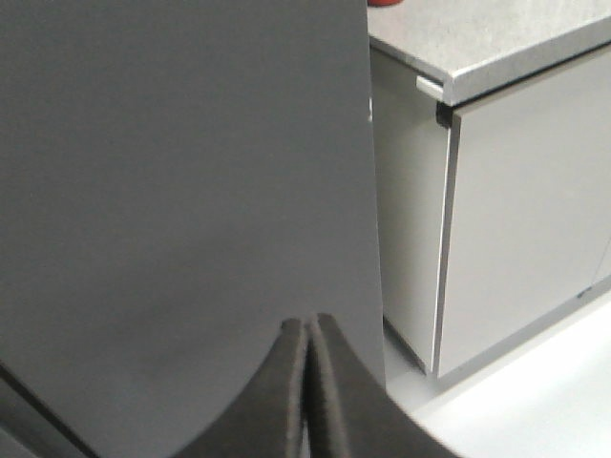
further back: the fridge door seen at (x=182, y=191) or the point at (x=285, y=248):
point at (x=285, y=248)
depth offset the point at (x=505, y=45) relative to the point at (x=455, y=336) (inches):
-17.8
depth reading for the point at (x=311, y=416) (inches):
3.8
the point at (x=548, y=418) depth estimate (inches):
40.7
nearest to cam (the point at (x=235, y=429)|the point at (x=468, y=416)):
point at (x=235, y=429)
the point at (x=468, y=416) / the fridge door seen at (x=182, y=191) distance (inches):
37.9
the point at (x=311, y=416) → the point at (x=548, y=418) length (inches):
45.0
